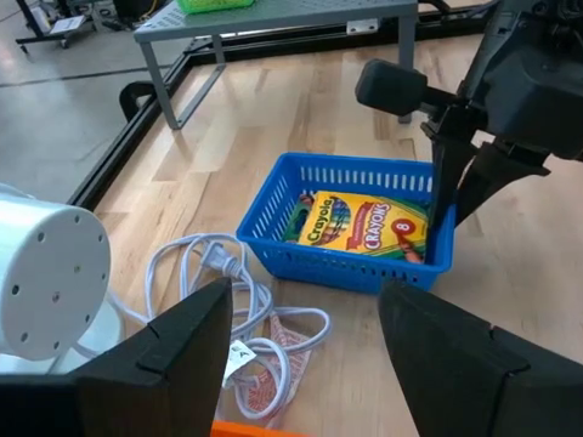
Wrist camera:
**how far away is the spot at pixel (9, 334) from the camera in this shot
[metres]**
Maybe 0.190 m.

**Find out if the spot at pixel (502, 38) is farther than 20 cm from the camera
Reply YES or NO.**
YES

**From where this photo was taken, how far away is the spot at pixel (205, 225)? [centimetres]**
The spot at pixel (205, 225) sits about 39.9 cm away.

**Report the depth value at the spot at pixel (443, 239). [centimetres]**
The depth is 27.8 cm.

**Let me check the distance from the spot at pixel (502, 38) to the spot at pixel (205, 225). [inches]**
They're about 11.4 in apart.

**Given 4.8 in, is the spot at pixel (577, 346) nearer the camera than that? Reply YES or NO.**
NO

